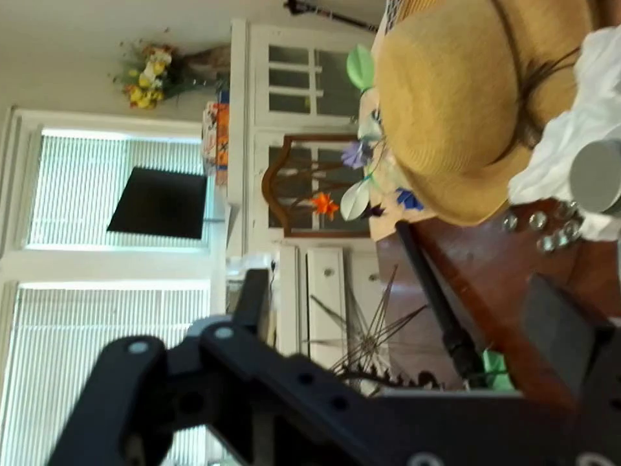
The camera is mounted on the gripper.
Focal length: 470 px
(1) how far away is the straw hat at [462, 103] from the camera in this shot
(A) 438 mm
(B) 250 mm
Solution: (A)
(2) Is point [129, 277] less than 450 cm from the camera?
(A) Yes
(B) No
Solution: (A)
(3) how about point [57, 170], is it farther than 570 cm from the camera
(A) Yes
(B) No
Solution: (B)
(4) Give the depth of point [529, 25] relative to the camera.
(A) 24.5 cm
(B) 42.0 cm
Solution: (B)
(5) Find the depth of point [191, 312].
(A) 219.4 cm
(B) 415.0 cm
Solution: (A)
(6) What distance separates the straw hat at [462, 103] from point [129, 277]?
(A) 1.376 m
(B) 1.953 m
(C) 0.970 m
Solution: (B)
